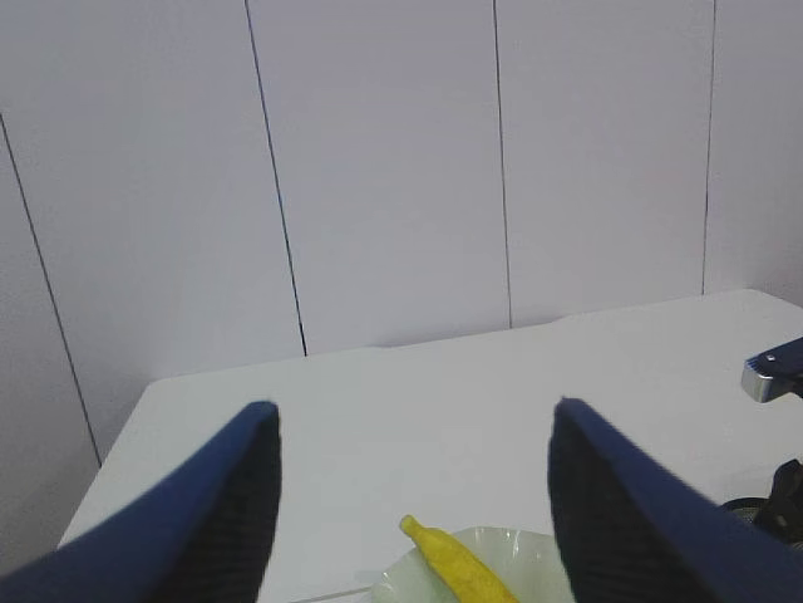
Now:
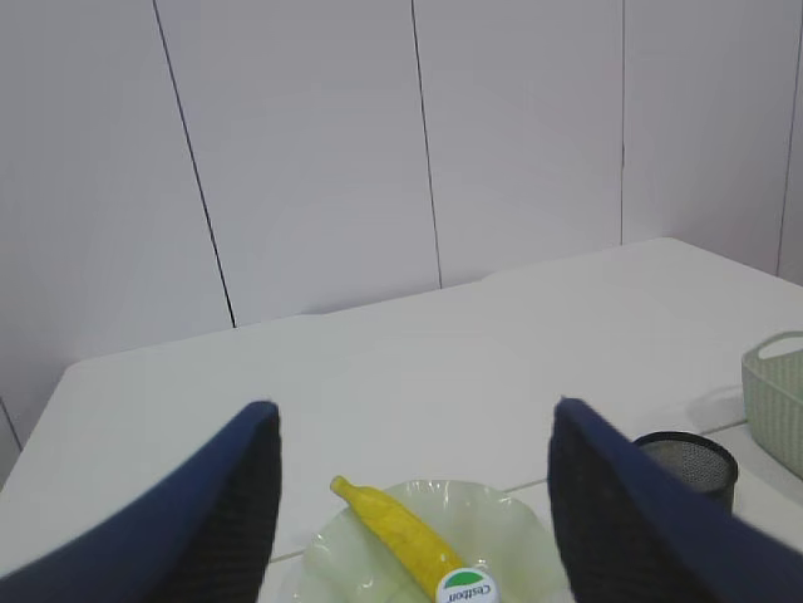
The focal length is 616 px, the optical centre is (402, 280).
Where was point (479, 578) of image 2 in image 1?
out of view
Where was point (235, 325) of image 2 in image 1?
[306, 354]
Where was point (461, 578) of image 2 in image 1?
out of view
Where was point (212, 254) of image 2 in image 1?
[289, 284]
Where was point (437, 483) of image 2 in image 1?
[507, 531]
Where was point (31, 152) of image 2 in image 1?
[132, 182]
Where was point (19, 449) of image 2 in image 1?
[98, 464]
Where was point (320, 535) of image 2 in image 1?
[387, 574]
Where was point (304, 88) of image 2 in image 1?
[386, 128]
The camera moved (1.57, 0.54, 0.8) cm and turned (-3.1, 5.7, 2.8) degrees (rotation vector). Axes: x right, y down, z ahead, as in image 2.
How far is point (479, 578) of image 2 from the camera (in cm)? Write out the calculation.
Match in image 1: out of view, so can't triangulate
Depth ≈ 32.7 cm
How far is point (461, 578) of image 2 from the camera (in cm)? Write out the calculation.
Match in image 1: out of view, so can't triangulate
Depth ≈ 32.8 cm
